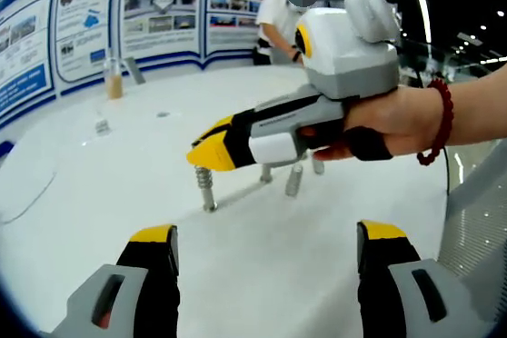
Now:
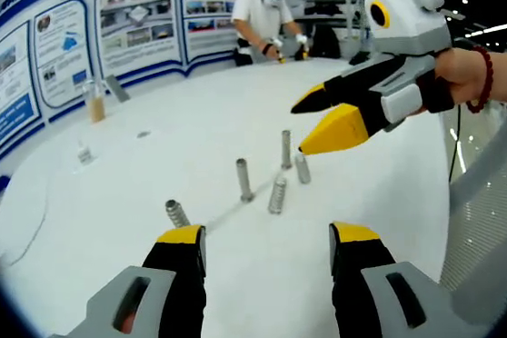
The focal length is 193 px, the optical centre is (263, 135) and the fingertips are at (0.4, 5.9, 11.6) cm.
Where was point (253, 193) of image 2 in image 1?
[272, 176]
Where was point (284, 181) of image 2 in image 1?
[301, 169]
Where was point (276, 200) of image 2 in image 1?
[293, 185]
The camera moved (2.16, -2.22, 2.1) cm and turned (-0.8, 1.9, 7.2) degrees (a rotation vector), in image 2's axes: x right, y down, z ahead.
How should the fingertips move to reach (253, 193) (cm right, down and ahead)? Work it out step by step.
Match in image 1: (272, 176)
Lens distortion: small
Without the rotation = (272, 176) rotated by (0.8, -1.9, -7.2) degrees = (270, 172)
Disparity in y = 172 - 193 = -21 px
Pixels from centre = 172 - 135 = 37 px
Depth = (focal length · move down - pixels from centre · move ahead) / disparity = (193 · (-2.22) - 37 · 2.1) / (-21) = (-428.46 - 77.7) / (-21) = -506.16 / (-21) = 24.1 cm
Right of the camera ≈ -1.3 cm
Down from the camera ≈ 7.5 cm
Offset = (right, down, depth) - fingertips = (-1.3, 7.5, 24.1) - (0.4, 5.9, 11.6) = (-1.7, 1.6, 12.5) cm
Would closing now pinch that exact spot? no
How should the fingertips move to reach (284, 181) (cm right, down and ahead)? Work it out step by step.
Match in image 1: (301, 169)
Lens distortion: small
Without the rotation = (301, 169) rotated by (0.8, -1.9, -7.2) degrees = (298, 161)
Disparity in y = 161 - 181 = -20 px
Pixels from centre = 161 - 135 = 26 px
Depth = (focal length · move down - pixels from centre · move ahead) / disparity = (193 · (-2.22) - 26 · 2.1) / (-20) = (-428.46 - 54.6) / (-20) = -483.06 / (-20) = 24.2 cm
Right of the camera = (x - centre x) · depth / focal length = (284 - 263) · 24.2 / 193 = 2.6 cm
Down from the camera = (y - centre y) · depth / focal length = (181 - 135) · 24.2 / 193 = 5.8 cm
Offset = (right, down, depth) - fingertips = (2.6, 5.8, 24.2) - (0.4, 5.9, 11.6) = (2.2, -0.1, 12.6) cm
Would closing now pinch that exact spot? no
